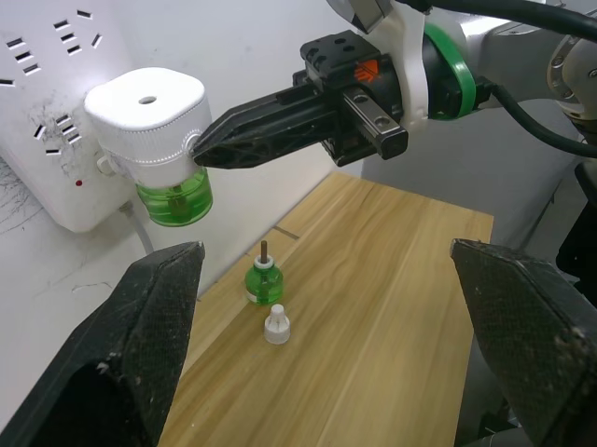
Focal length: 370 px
I'm curious how wide the small white cap is. I'd put it at 27 mm.
Depth of the white mosquito repellent heater from the viewer? About 179 mm.
What depth does the camera see the small white cap at? Close to 376 mm.
What's the depth to the green liquid bottle? Roughly 214 mm.
I'm wondering how far the green liquid bottle is from the white mosquito repellent heater. Approximately 52 mm.
